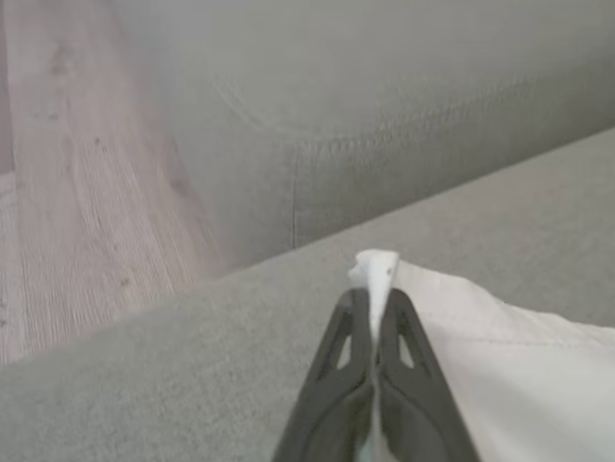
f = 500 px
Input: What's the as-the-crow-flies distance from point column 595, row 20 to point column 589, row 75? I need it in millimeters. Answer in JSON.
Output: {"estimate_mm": 54}
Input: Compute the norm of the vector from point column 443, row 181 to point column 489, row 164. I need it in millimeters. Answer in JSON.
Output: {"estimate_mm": 42}
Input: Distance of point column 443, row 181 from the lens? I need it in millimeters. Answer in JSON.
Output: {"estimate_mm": 359}
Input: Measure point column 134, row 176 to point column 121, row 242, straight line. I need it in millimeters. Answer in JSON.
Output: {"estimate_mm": 148}
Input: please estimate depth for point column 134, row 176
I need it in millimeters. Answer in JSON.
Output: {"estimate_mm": 866}
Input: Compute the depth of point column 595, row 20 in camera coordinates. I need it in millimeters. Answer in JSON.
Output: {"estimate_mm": 391}
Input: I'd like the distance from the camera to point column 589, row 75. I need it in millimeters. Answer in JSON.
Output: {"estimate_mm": 376}
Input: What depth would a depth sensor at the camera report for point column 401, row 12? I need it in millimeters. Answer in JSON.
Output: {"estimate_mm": 397}
